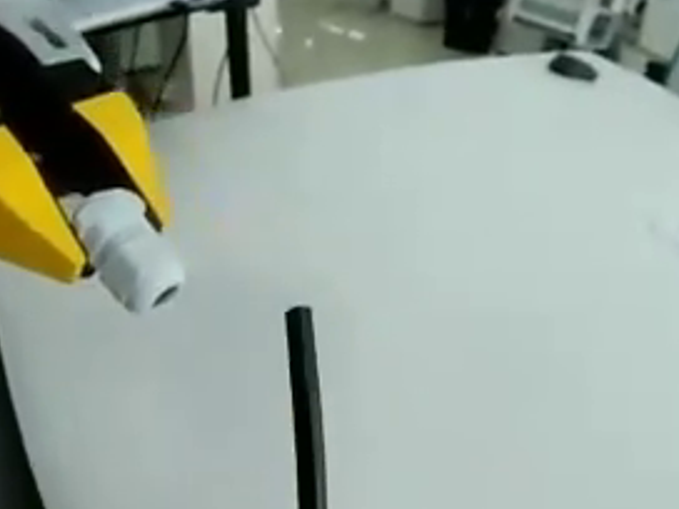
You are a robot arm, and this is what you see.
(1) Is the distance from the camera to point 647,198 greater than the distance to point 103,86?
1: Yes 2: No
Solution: 1
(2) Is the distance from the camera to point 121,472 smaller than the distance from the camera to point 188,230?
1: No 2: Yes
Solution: 2
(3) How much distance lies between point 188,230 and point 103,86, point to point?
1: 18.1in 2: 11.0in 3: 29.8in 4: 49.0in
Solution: 2
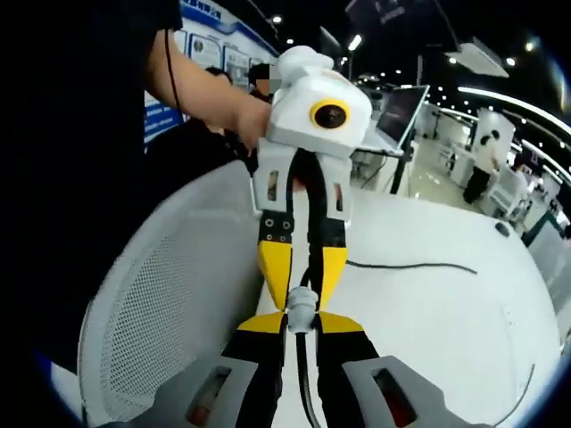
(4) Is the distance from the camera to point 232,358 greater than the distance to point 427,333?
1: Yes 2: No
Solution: 2
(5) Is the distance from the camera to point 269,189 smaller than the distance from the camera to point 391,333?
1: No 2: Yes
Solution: 2
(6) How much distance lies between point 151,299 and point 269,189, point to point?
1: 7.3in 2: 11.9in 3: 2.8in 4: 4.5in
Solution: 1
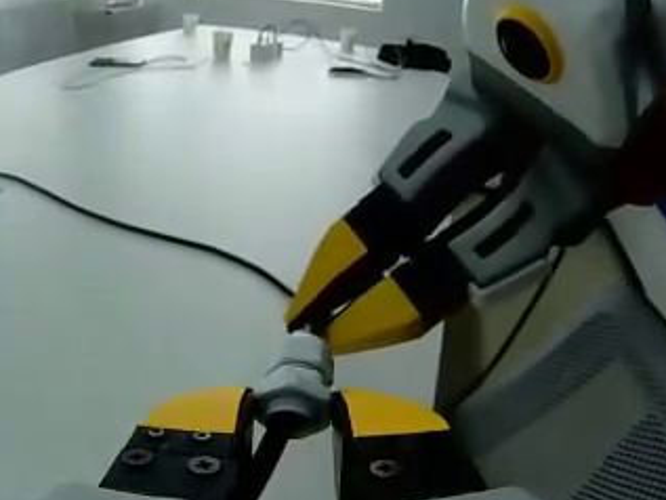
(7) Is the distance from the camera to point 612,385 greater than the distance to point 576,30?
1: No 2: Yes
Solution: 2
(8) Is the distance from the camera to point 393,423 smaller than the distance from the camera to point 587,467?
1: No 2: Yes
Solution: 2
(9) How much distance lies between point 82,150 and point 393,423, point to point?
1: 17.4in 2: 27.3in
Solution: 2
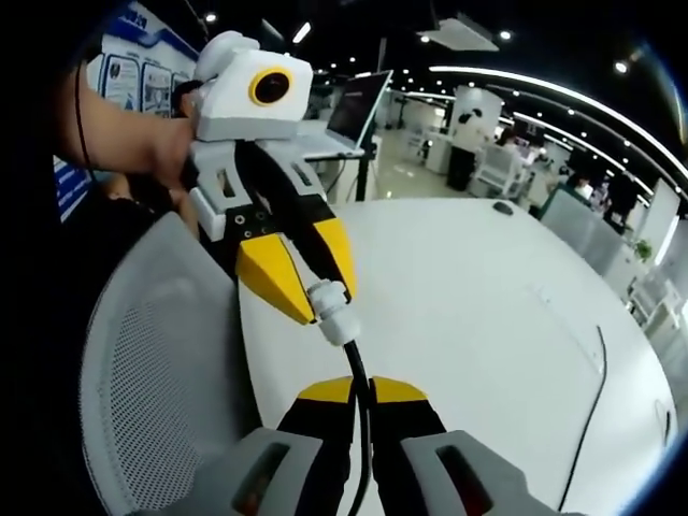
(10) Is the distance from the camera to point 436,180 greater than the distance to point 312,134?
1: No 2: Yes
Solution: 2
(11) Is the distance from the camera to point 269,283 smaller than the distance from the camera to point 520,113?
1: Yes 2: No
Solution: 1
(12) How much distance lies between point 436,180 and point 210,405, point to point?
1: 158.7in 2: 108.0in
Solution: 1
